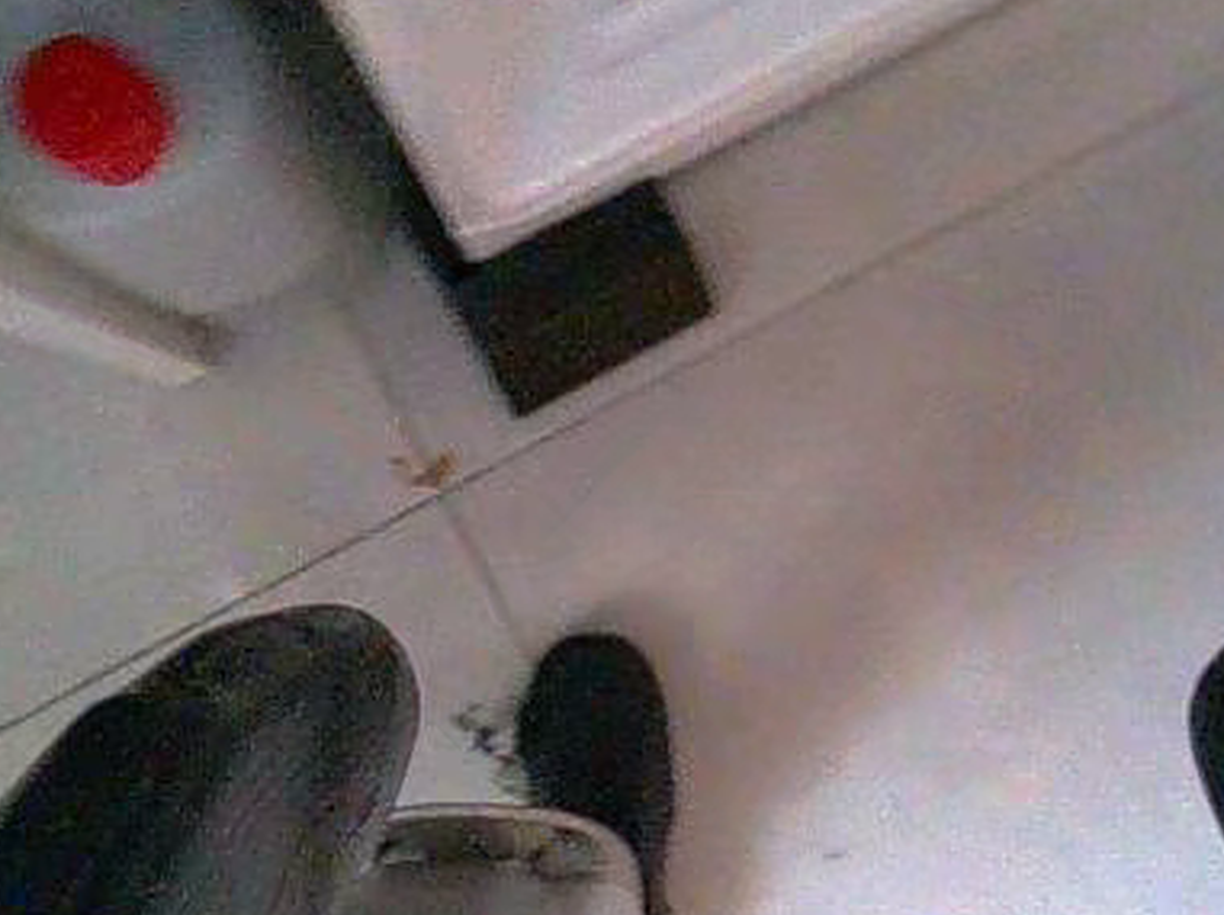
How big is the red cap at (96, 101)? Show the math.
Physical size ≈ 3.9 cm
Edges: (62, 170), (121, 52)
Size in the image = √((121 - 62)² + (170 - 52)²) = 132 px
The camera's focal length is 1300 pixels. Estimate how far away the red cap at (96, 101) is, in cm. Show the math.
Depth = focal length × physical size / size in the image = 1300 × 3.9 / 132 = 38.4 cm
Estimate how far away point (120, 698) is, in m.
0.078
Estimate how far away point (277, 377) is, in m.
0.621
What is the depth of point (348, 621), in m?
0.100
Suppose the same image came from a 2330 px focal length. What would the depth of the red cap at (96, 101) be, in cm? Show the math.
Depth = focal length × physical size / size in the image = 2330 × 3.9 / 132 = 68.8 cm
